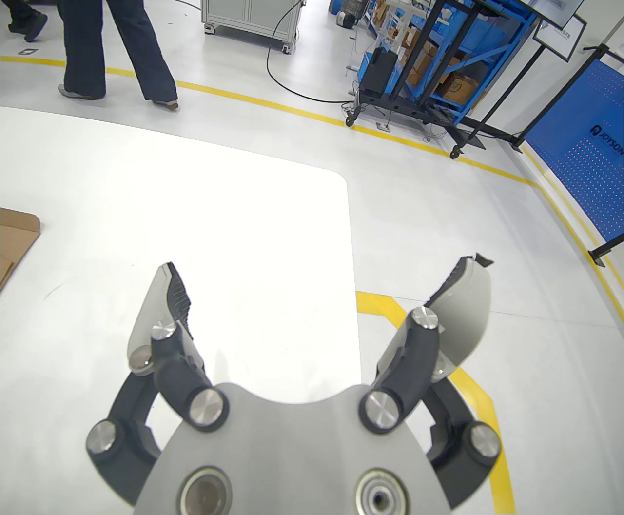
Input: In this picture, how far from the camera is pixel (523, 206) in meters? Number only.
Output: 1.82
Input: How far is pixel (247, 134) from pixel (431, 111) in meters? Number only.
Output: 1.61
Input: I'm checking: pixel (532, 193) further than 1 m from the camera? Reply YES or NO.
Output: YES
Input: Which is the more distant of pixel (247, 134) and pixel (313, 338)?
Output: pixel (247, 134)
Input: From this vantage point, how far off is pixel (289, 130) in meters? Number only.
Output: 1.60
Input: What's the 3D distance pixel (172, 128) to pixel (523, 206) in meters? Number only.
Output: 2.68
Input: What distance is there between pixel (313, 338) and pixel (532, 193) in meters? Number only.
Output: 2.80
